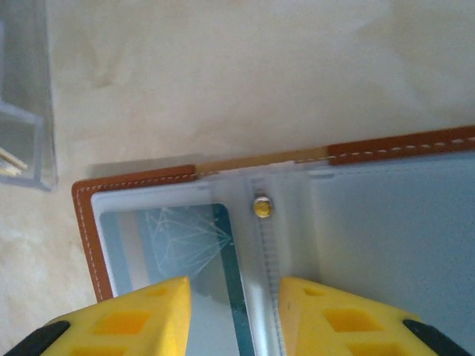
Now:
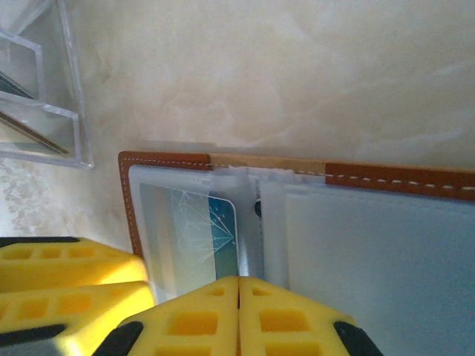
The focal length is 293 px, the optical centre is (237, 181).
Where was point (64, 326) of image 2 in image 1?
out of view
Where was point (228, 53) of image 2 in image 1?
[311, 100]
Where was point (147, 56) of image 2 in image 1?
[183, 75]
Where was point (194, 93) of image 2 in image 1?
[251, 133]
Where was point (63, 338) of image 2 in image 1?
out of view
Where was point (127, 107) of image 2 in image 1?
[134, 127]
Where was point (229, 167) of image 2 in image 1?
moved
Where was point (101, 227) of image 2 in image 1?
[54, 260]
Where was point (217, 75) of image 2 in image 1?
[291, 120]
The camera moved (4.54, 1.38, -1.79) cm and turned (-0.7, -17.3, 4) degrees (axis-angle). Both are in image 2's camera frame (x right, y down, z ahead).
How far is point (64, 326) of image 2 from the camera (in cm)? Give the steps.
Match in image 1: out of view, so can't triangulate
Estimated depth ≈ 8.7 cm
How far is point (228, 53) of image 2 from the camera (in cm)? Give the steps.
Match in image 1: (311, 100)
Lens distortion: small
Without the rotation = (311, 100) rotated by (0.7, 17.3, -4) degrees = (410, 76)
Shift in x = 410 − 228 = 182 px
Pixels from centre = 410 − 237 = 173 px
Depth = (focal length × move right − pixels from centre × move ahead) ÷ shift = (293 × 4.54 − 173 × (-1.79)) ÷ 182 = (1330.22 − (-309.67)) ÷ 182 = 1639.89 ÷ 182 = 9.0 cm
